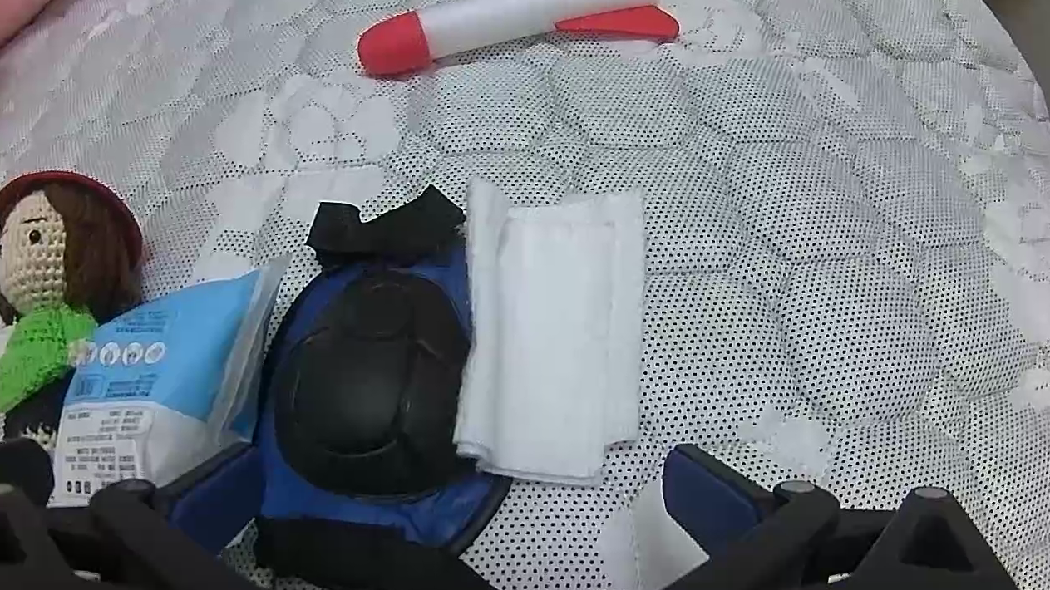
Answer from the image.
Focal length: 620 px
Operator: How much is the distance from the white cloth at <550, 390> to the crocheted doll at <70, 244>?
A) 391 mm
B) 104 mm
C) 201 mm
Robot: C
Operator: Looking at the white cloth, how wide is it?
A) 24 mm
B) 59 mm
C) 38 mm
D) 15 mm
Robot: B
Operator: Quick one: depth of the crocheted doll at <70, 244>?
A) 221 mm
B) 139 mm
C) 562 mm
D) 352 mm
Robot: A
